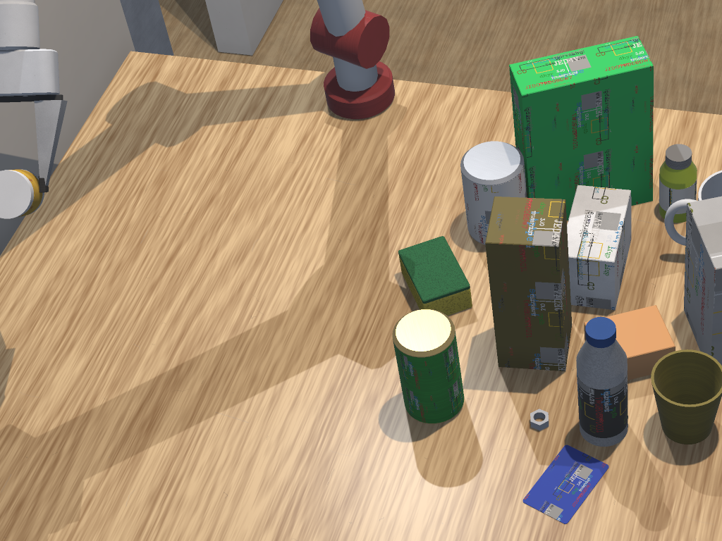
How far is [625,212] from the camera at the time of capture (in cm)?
174.5

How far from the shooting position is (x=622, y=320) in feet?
5.548

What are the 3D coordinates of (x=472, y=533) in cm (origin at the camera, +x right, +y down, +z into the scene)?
(11.4, 26.9, 157.6)

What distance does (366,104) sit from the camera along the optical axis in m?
2.017

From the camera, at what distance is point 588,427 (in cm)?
161.5

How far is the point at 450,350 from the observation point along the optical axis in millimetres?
1603

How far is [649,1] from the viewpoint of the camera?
3.311m

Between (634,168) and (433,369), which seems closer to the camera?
(433,369)

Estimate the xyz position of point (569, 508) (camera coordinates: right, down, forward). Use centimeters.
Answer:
(21.4, 24.4, 158.0)

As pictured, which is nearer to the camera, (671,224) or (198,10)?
(671,224)

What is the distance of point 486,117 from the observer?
2008 millimetres

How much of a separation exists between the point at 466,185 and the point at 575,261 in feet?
0.550

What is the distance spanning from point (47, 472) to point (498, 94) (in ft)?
2.534

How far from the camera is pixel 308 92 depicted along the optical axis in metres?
2.091

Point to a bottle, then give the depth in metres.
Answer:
(677, 179), 1.787 metres

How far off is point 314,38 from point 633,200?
1.514 feet

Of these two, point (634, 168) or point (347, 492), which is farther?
point (634, 168)

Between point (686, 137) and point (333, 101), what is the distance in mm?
458
